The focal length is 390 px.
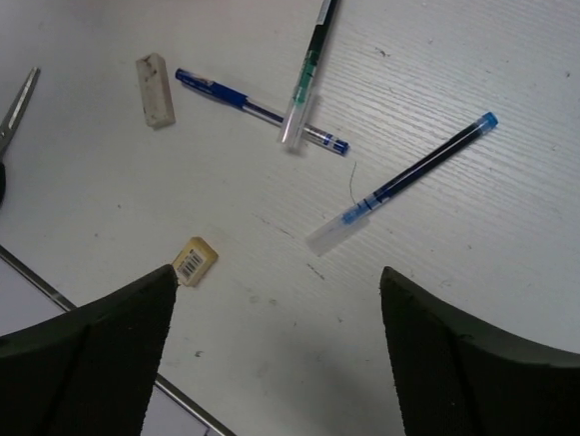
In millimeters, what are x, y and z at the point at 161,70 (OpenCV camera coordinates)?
(-101, -115, 309)

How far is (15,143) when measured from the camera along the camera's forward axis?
372mm

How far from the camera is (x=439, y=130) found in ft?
0.816

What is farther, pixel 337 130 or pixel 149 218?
pixel 149 218

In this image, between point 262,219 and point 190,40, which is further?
point 190,40

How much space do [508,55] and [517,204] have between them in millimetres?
90

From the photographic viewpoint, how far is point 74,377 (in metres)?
0.080

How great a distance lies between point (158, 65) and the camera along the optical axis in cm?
30.7

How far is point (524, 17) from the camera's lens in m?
0.233

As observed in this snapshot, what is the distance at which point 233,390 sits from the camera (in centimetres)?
29.4

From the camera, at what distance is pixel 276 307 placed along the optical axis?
0.284 m

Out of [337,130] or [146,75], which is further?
[146,75]

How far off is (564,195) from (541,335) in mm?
84

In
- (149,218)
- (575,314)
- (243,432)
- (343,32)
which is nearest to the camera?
(575,314)

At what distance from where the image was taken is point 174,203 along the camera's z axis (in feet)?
1.027

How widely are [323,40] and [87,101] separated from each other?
0.704 ft

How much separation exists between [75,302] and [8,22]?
272 mm

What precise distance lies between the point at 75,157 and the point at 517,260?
0.356 meters

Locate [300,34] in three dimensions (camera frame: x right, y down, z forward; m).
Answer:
(0.008, -0.130, 0.280)

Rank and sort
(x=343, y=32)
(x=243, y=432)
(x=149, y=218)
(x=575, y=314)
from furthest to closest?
(x=149, y=218)
(x=243, y=432)
(x=343, y=32)
(x=575, y=314)

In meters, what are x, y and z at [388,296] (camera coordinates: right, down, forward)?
(0.034, 0.027, 0.134)

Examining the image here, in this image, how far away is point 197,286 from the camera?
30.5cm

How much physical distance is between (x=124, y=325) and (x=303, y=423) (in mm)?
217
